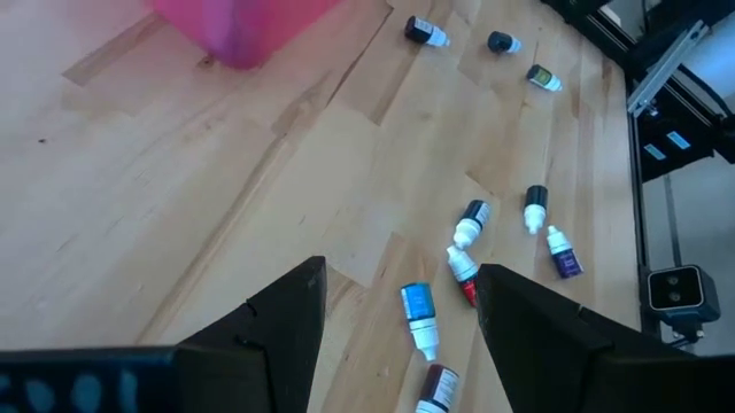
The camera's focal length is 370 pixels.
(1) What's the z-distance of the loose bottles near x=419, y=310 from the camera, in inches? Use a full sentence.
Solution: Seen from the camera, the loose bottles near x=419, y=310 lie at a depth of 9in.
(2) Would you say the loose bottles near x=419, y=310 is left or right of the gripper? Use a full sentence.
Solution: In the photo, the loose bottles near x=419, y=310 are found to the right of the gripper.
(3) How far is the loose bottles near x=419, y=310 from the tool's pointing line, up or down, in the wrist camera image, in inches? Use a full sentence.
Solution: The vertical component of the loose bottles near x=419, y=310's offset from the gripper axis, in the wrist image, is 3in down.
